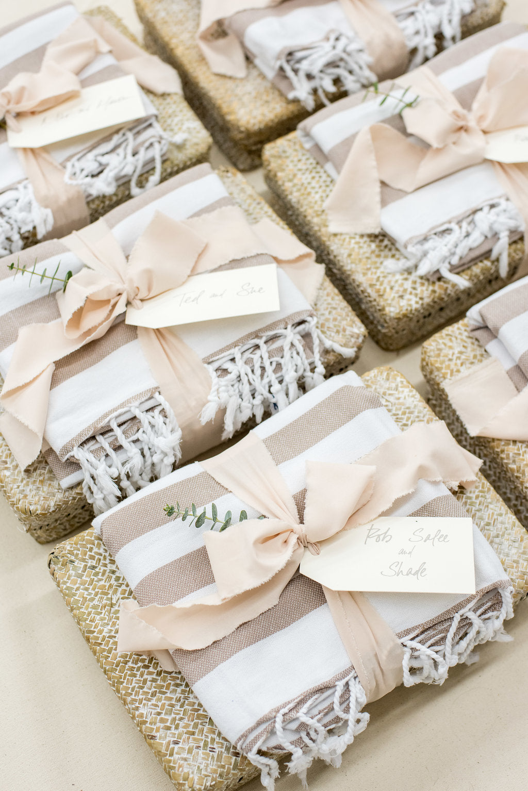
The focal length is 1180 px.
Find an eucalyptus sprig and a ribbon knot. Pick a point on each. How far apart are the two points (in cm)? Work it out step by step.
Eucalyptus sprig: pixel (202, 515), depth: about 77.0 cm
Ribbon knot: pixel (285, 542), depth: about 76.4 cm
Difference in the image plane: about 5.7 cm
Depth difference = 77.0 - 76.4 = 0.6 cm
Distance = sqrt(difference in the image plane^2 + depth difference^2) = sqrt(5.7^2 + 0.6^2) = 5.7 cm
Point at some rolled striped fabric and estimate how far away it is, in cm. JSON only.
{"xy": [299, 635], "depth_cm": 75.4}
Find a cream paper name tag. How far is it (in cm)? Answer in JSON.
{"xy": [398, 556], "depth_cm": 76.0}
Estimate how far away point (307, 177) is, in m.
0.97
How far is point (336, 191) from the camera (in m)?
0.93
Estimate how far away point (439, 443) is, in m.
0.81
